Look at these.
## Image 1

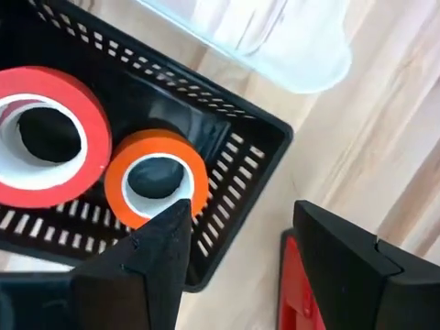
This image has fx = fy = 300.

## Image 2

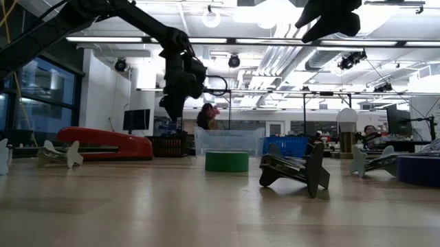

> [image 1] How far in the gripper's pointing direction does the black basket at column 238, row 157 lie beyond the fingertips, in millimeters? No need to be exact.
78 mm
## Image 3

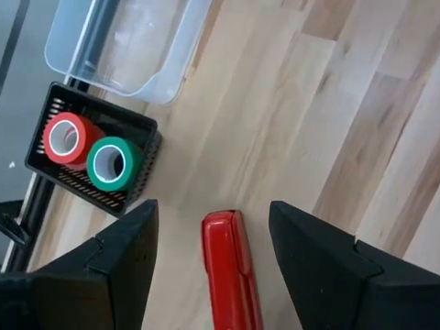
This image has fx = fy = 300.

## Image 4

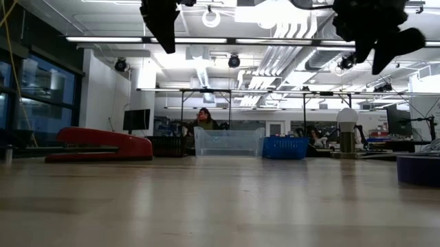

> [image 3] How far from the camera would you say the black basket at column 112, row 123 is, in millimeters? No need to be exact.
384 mm
